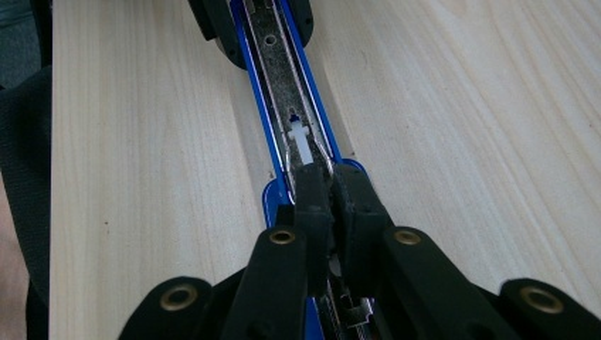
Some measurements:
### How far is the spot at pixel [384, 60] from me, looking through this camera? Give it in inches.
6.5

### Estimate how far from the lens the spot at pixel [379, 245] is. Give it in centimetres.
7.3

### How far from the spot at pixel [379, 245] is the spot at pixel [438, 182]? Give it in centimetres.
8.3

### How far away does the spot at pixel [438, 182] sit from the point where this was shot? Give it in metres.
0.141

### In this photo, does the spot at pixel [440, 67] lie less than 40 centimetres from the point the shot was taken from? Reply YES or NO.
YES

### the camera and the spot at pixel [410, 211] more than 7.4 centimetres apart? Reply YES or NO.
YES

